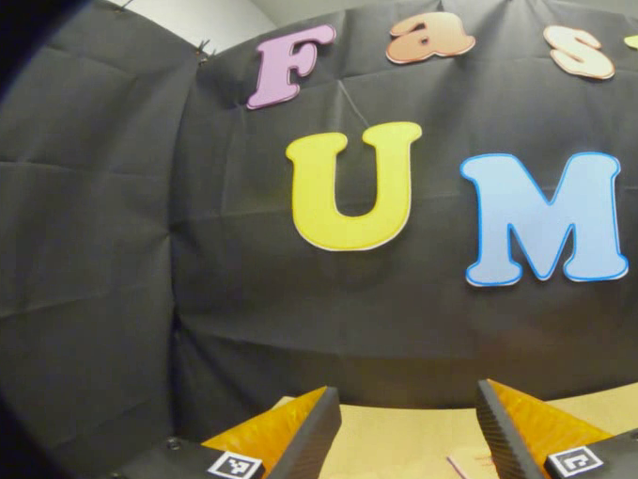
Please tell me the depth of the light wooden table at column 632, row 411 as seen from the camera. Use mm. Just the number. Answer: 296
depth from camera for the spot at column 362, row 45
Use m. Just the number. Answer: 0.876
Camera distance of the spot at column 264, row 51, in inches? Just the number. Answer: 43.0
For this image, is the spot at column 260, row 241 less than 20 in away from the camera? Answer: No.
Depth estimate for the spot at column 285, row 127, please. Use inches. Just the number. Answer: 36.9
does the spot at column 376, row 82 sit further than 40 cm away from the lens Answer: Yes.
